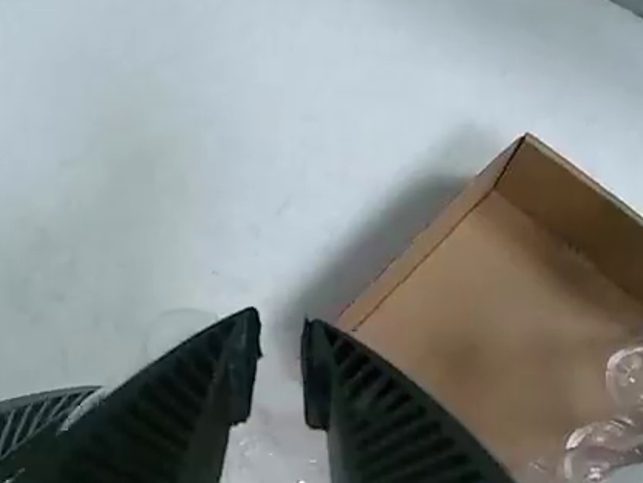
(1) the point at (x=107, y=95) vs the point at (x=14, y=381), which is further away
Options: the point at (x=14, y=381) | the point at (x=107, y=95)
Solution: the point at (x=107, y=95)
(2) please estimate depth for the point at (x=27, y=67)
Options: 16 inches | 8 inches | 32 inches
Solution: 16 inches
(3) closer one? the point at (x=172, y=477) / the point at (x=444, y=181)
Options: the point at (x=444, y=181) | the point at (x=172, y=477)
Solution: the point at (x=172, y=477)
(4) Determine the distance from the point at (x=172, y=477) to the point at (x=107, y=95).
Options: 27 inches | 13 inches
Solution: 13 inches
